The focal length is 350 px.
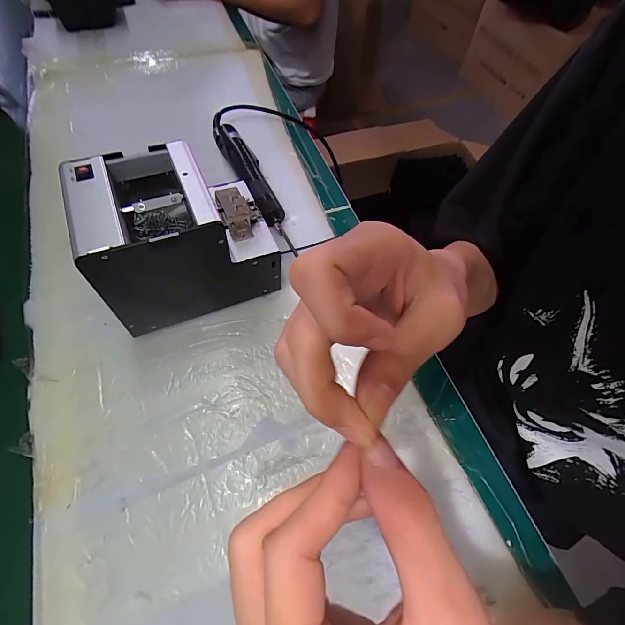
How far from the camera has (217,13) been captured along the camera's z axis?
77.8 centimetres

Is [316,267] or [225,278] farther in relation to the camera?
[225,278]

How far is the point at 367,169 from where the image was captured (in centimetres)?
109.6

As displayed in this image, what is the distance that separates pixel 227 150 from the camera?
531 millimetres

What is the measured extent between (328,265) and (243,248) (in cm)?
28.3

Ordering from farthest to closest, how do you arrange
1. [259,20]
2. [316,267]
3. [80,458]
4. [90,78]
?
[259,20], [90,78], [80,458], [316,267]

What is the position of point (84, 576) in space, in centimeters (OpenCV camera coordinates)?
(-19.2, 22.2, 29.5)

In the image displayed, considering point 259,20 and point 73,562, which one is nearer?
point 73,562

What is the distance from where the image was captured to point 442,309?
0.470 ft

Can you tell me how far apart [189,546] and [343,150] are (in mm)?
1168

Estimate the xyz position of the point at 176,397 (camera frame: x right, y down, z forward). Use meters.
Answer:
(-0.146, 0.090, 0.374)

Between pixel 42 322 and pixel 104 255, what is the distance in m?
0.195

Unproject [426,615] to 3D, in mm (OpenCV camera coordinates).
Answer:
(32, 85, 98)

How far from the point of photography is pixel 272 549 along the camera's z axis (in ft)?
0.354

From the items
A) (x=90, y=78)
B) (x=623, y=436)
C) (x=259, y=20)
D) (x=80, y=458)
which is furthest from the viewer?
(x=259, y=20)

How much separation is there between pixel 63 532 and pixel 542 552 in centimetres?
43.6

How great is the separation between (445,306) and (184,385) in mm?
318

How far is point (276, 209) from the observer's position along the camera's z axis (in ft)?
1.568

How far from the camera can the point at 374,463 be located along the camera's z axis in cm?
12.2

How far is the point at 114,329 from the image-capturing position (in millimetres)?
408

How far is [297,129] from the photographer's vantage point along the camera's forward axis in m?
0.608

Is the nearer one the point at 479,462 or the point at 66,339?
the point at 479,462

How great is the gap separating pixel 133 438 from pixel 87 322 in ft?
0.517
